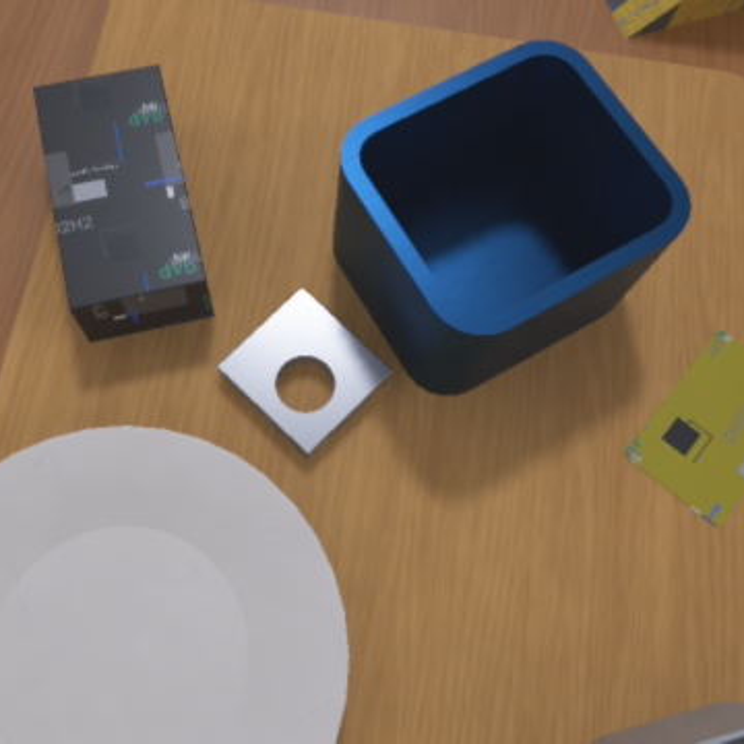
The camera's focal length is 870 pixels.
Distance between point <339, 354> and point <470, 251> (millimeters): 91
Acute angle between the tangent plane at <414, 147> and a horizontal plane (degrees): 90
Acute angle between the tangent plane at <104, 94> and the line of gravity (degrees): 90
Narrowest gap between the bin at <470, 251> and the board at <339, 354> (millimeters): 9
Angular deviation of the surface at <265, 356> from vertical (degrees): 90
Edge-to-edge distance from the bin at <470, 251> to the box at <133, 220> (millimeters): 66
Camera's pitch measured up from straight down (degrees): 19
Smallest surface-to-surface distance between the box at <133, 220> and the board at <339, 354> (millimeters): 23
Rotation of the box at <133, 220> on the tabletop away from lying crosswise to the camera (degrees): 75
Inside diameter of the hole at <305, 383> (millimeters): 29
